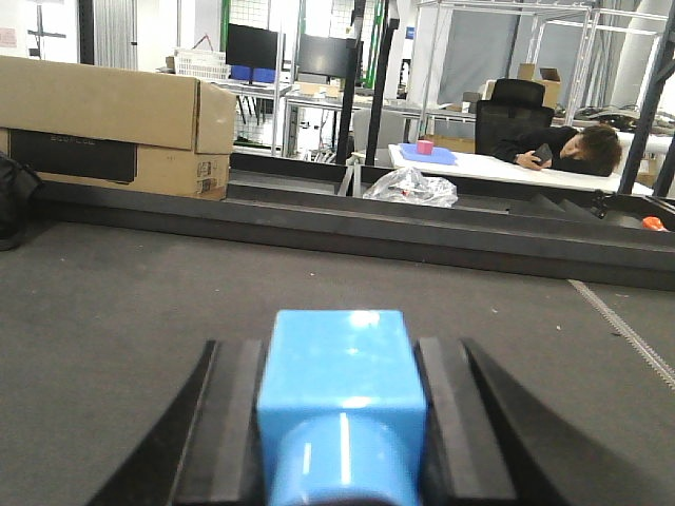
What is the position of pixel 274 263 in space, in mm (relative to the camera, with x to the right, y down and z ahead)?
(-109, 48, 915)

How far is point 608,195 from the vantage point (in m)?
1.817

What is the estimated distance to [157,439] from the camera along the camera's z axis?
82mm

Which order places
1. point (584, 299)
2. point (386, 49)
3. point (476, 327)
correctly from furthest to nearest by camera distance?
point (386, 49), point (584, 299), point (476, 327)

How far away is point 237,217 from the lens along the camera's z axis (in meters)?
0.971

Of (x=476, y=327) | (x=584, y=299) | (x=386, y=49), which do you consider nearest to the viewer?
(x=476, y=327)

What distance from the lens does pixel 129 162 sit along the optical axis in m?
0.978

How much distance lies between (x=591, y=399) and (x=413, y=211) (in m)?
0.641

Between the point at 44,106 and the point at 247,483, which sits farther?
the point at 44,106

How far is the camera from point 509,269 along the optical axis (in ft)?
3.209

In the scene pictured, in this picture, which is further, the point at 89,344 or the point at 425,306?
the point at 425,306

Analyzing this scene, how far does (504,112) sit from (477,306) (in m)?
2.446

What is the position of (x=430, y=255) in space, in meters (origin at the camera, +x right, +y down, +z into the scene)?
(0.176, 0.037, 0.976)

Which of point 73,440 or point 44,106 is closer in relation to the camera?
point 73,440

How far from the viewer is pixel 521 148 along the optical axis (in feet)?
7.841

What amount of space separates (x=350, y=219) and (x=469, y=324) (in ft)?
0.979

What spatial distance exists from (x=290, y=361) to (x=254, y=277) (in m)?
0.764

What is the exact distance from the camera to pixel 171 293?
768 mm

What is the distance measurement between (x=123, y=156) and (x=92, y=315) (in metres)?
0.389

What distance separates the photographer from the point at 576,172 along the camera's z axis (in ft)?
7.673

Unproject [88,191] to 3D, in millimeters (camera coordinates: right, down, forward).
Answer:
(-457, -82, 968)

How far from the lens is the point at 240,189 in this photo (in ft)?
3.974

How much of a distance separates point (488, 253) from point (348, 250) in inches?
10.20
